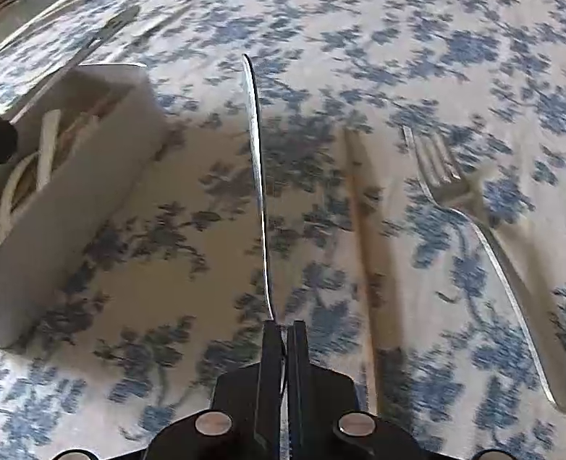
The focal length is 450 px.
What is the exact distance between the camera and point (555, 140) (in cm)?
25.2

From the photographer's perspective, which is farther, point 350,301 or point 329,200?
point 329,200

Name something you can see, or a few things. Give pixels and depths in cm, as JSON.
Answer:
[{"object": "plain metal spoon", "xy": [257, 187], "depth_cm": 26.7}, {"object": "metal fork", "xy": [488, 260], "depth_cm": 20.7}, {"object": "bin", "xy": [69, 202], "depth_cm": 23.7}]

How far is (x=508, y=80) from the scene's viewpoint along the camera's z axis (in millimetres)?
299

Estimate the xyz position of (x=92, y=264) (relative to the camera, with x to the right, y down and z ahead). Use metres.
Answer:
(-0.114, 0.021, 0.250)

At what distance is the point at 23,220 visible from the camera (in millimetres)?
208

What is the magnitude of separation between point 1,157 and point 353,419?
0.539 ft

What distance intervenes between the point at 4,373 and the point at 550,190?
33.3cm

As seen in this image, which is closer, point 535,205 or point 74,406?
point 74,406

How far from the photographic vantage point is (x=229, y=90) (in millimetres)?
343

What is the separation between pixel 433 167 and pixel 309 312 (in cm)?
11.7

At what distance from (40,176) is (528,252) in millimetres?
307

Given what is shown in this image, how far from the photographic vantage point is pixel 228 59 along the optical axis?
0.378m

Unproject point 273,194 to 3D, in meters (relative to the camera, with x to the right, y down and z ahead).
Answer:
(-0.005, -0.020, 0.260)

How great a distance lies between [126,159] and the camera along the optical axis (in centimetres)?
27.6

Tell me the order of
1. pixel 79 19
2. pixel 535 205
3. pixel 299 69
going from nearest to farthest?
pixel 535 205 < pixel 299 69 < pixel 79 19

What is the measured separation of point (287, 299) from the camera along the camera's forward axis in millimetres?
215

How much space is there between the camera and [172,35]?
442 mm
